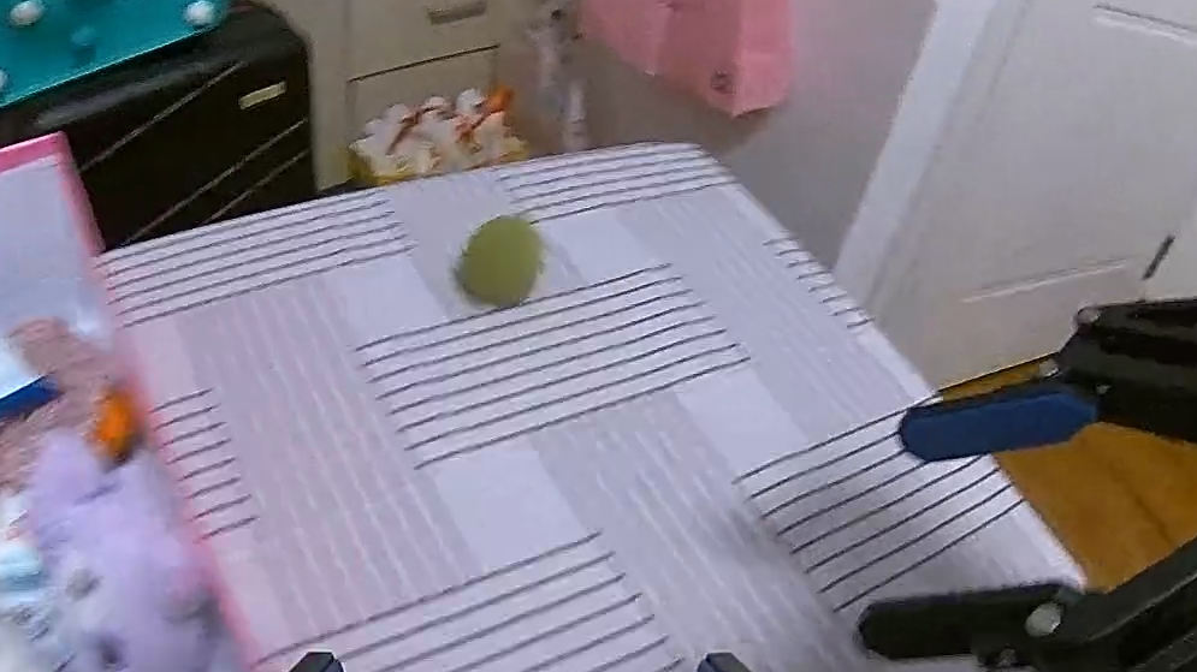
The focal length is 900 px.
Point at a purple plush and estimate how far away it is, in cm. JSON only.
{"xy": [116, 551], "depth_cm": 24.6}
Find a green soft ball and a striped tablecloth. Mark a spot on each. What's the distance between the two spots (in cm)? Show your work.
Green soft ball: pixel (501, 262), depth ≈ 43.3 cm
Striped tablecloth: pixel (501, 491), depth ≈ 38.3 cm
Gap in the image plane ≈ 11.0 cm
Depth gap = 43.3 - 38.3 = 5.0 cm
Total distance = √(gap in the image plane² + depth gap²) = √(11.0² + 5.0²) = 12.1 cm
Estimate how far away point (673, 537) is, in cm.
37.6
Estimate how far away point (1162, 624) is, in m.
0.145
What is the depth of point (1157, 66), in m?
0.924
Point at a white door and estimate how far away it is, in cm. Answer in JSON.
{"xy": [1102, 34], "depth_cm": 83.5}
